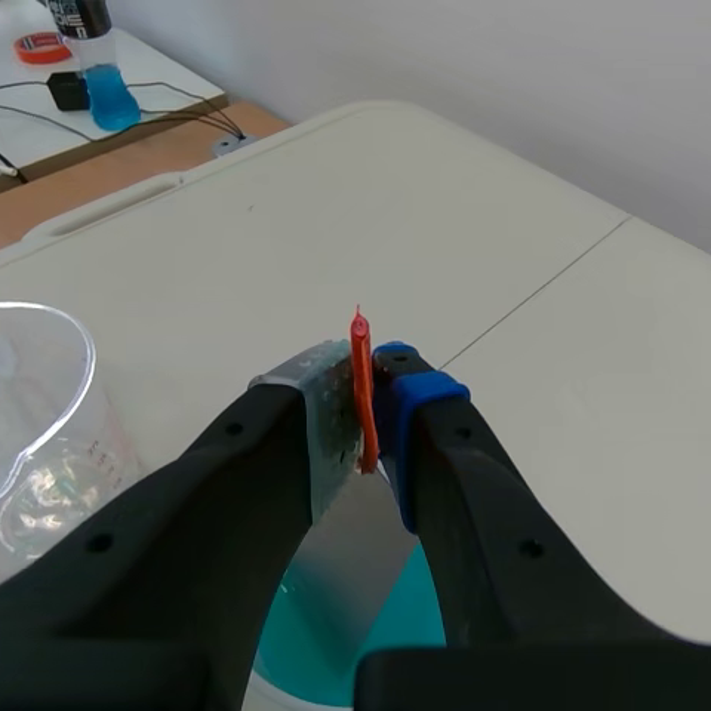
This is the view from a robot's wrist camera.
**Determine the physical width of the blue liquid seen at column 114, row 110.**
~5.6 centimeters.

**Camera distance of the blue liquid seen at column 114, row 110?**
~86.0 centimeters.

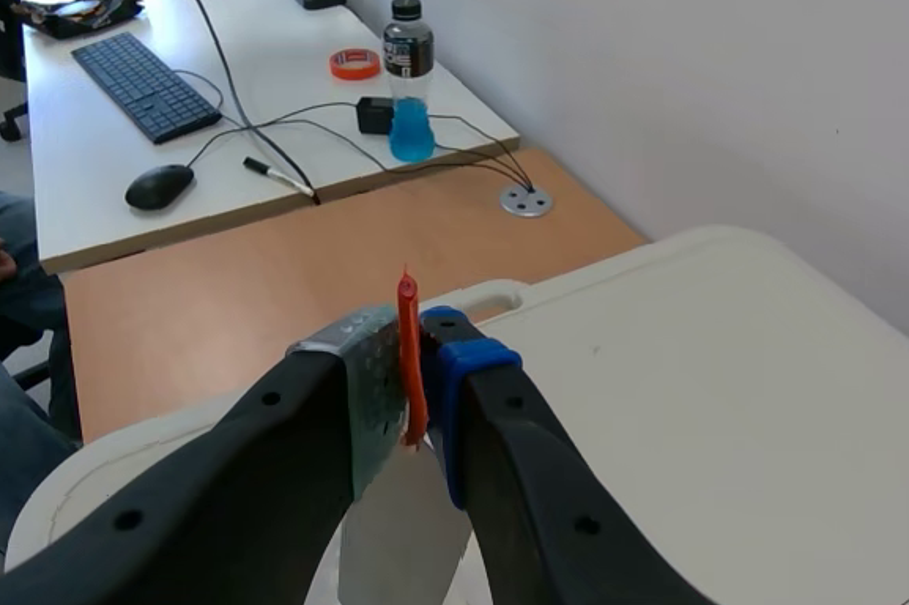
**Camera distance of the small blue-filled bottle?**
~78.9 centimeters.

